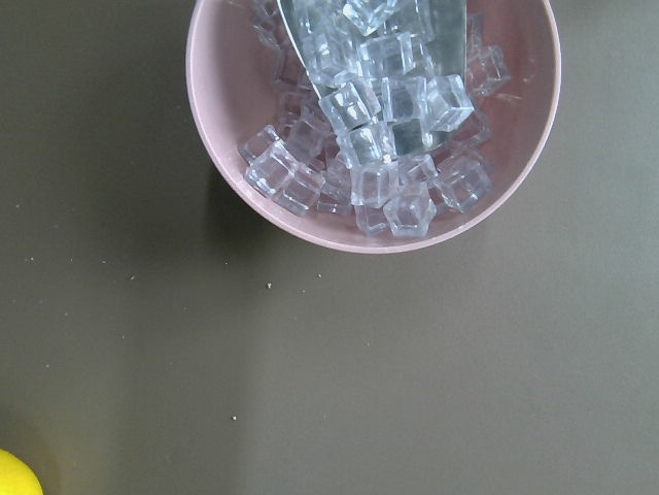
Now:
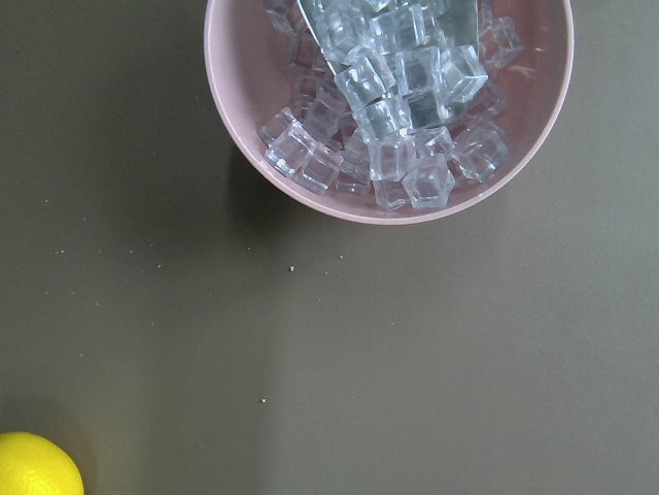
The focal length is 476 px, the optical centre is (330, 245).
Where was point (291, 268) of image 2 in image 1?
[268, 285]
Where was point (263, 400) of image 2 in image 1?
[234, 417]
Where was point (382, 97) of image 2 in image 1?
[366, 123]
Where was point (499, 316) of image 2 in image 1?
[475, 341]
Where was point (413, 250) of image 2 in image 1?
[392, 272]
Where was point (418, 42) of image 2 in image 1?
[405, 70]
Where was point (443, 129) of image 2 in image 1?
[426, 157]
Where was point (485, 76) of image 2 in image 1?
[471, 108]
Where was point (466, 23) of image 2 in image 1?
[455, 53]
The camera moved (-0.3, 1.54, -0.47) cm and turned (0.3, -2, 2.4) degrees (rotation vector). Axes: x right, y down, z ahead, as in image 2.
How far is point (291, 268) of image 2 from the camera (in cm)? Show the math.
Same point in image 1: (268, 285)
Lens distortion: small
With the camera's turn undone = (268, 285) rotated by (-0.3, 2, -2.4) degrees = (287, 290)
Parallax in y = 290 − 268 = 22 px
Pixels from centre = 290 − 245 = 45 px
Depth = (focal length × move down − pixels from centre × move ahead) / parallax = (476 × 1.54 − 45 × (-0.47)) / 22 = (733.04 − (-21.15)) / 22 = 754.19 / 22 = 34.3 cm
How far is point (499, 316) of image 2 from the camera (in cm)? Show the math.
Same point in image 1: (475, 341)
Lens distortion: small
With the camera's turn undone = (475, 341) rotated by (-0.3, 2, -2.4) degrees = (498, 338)
Parallax in y = 338 − 316 = 22 px
Pixels from centre = 338 − 245 = 93 px
Depth = (focal length × move down − pixels from centre × move ahead) / parallax = (476 × 1.54 − 93 × (-0.47)) / 22 = (733.04 − (-43.71)) / 22 = 776.75 / 22 = 35.3 cm
